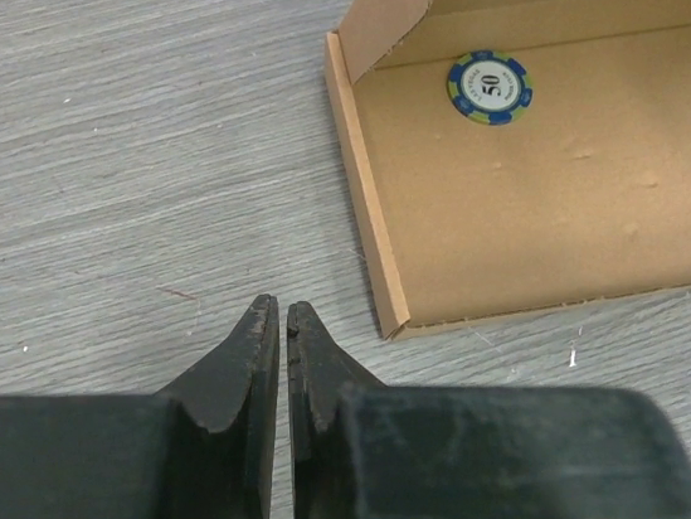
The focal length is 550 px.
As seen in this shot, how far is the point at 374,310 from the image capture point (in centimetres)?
23.0

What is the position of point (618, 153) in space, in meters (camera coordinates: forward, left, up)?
(0.263, -0.125, 0.049)

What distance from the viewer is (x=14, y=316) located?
0.700ft

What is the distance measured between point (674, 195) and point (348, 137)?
0.15 metres

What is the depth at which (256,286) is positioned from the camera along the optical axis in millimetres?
228

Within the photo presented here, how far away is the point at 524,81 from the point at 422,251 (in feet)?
0.33

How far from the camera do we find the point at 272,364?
0.348 ft

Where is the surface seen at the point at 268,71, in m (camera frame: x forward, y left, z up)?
(0.260, 0.038, 0.091)

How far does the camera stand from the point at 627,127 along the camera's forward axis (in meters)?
0.27

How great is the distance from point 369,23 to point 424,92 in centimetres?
7.0

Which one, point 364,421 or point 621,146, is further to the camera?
point 621,146

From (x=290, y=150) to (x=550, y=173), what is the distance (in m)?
0.12

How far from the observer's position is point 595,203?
0.833 feet

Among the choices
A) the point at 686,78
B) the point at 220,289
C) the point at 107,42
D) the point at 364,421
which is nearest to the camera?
the point at 364,421

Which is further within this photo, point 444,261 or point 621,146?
point 621,146

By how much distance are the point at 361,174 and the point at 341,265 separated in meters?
0.04

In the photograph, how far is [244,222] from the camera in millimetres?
236

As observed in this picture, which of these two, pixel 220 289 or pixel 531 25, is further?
pixel 531 25

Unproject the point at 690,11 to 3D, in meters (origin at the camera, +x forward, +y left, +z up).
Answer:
(0.277, -0.165, 0.120)

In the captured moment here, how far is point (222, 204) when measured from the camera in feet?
0.78

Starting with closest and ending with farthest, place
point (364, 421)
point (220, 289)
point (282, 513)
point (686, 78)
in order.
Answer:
point (364, 421) < point (282, 513) < point (220, 289) < point (686, 78)

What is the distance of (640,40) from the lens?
0.28 metres
